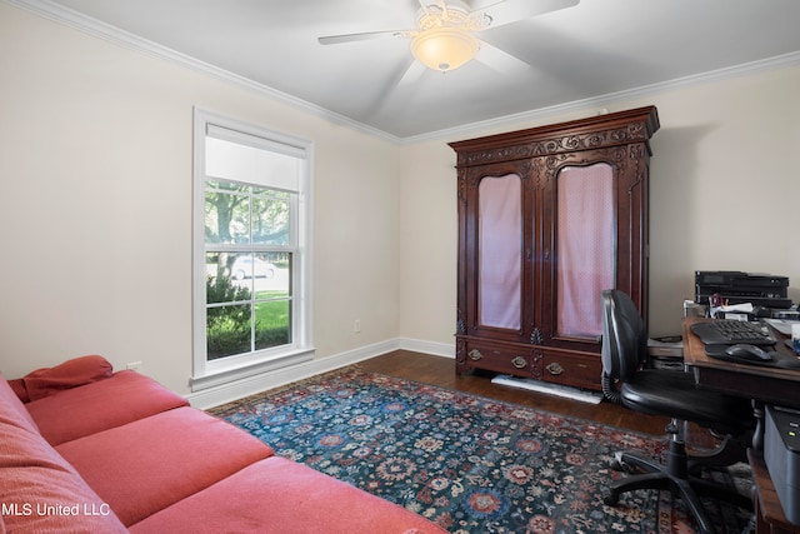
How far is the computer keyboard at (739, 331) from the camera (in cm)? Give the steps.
Edge pixels: (691, 331), (772, 332)
Real size ~ 33.6 cm
Size in pixels = sqrt((772 - 691)**2 + (332 - 331)**2) = 81 px
Focal length ~ 370 px
Distance from the camera = focal length * real size / size in pixels = 370 * 33.6 / 81 = 153.5 cm
